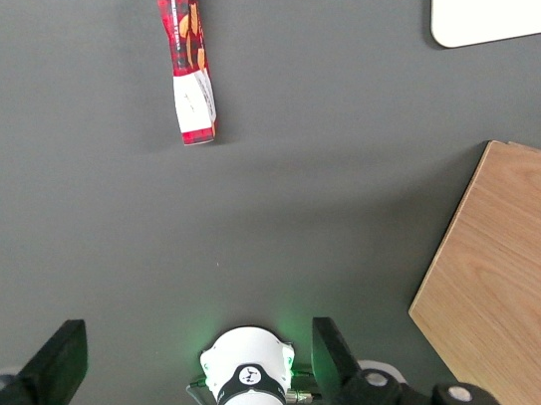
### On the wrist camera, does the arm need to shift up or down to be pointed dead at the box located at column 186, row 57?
up

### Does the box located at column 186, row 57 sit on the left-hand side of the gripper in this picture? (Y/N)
Y

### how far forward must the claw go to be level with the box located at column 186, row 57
34 centimeters

